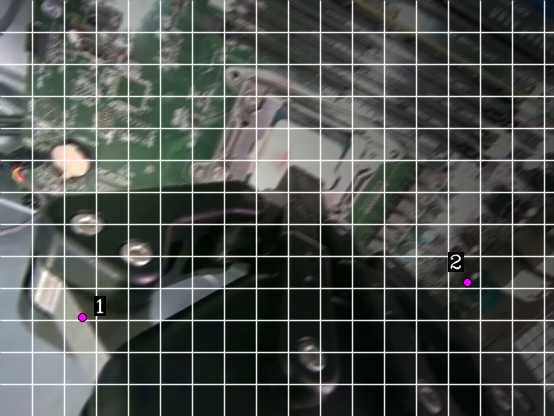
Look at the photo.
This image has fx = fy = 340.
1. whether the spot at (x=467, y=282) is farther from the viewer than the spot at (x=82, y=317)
Yes
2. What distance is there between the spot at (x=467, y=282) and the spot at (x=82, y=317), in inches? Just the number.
9.5
